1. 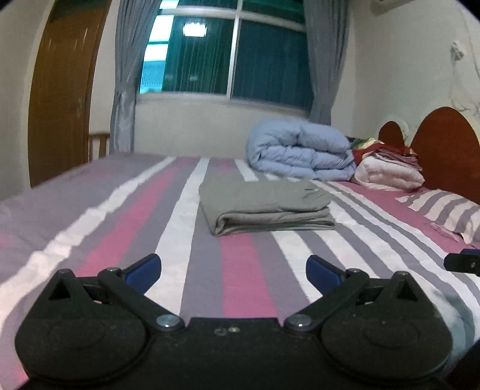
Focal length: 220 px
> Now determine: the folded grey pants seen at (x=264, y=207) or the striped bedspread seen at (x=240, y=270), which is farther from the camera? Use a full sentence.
Comparing how far the folded grey pants seen at (x=264, y=207) and the striped bedspread seen at (x=240, y=270) are from the camera, the farther is the folded grey pants.
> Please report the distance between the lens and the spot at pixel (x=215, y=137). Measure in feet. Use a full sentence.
The camera sees the spot at pixel (x=215, y=137) at a depth of 5.8 feet.
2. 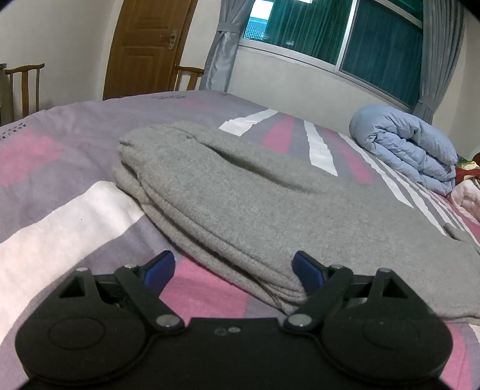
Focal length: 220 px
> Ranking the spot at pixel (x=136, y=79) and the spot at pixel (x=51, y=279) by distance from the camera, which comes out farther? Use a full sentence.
Of the spot at pixel (x=136, y=79) and the spot at pixel (x=51, y=279), the one farther from the camera is the spot at pixel (x=136, y=79).
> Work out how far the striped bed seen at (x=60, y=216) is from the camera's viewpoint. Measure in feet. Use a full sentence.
From the lens, the striped bed seen at (x=60, y=216) is about 0.4 feet away.
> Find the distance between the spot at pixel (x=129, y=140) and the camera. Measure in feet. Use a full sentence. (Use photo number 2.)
The distance between the lens and the spot at pixel (x=129, y=140) is 0.5 feet.
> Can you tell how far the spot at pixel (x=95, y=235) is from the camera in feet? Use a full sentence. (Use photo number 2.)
In camera coordinates, the spot at pixel (x=95, y=235) has a depth of 0.4 feet.
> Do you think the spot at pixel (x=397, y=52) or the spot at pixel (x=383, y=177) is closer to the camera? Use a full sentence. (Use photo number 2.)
Of the spot at pixel (x=397, y=52) and the spot at pixel (x=383, y=177), nearest the camera position is the spot at pixel (x=383, y=177).
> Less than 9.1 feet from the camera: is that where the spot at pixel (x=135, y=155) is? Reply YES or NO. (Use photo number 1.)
YES
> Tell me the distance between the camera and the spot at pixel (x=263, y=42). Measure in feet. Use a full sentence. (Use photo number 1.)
From where the picture was taken, the spot at pixel (x=263, y=42) is about 5.3 feet away.
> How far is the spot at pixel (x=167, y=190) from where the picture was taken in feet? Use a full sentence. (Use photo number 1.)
Looking through the camera, the spot at pixel (x=167, y=190) is about 2.1 feet away.
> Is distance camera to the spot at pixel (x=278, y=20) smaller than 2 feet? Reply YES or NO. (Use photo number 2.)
NO
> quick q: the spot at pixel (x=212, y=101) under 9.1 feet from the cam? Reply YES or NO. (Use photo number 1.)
YES
